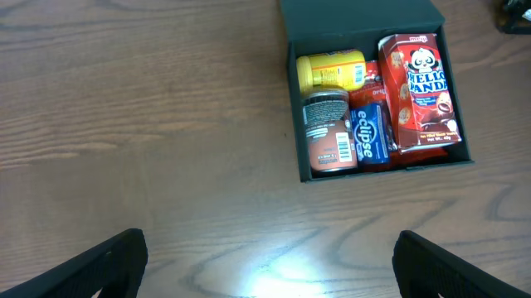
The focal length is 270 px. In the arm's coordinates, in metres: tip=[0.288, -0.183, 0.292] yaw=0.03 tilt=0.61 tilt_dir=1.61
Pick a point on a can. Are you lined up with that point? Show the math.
Can: at (325, 104)
Where the gripper would land if it went straight down: (267, 203)
Error right in the picture: about 0.072 m
Error up in the picture: about 0.127 m
Picture right, in the arm's axes = (cos(yaw), sin(yaw)) = (cos(0.03), sin(0.03)) = (1.000, 0.030)
Picture up, in the arm's axes = (-sin(yaw), cos(yaw)) = (-0.030, 1.000)
Move = error right * picture right + error up * picture up = 0.072 * (1.000, 0.030) + 0.127 * (-0.030, 1.000) = (0.068, 0.129) m
Goal = tip + move = (0.288, -0.183) + (0.068, 0.129) = (0.356, -0.054) m
Length of the move = sqrt(0.068^2 + 0.129^2) = 0.146 m
Lined up (within 0.02 m)? 0.146 >= 0.02, so no
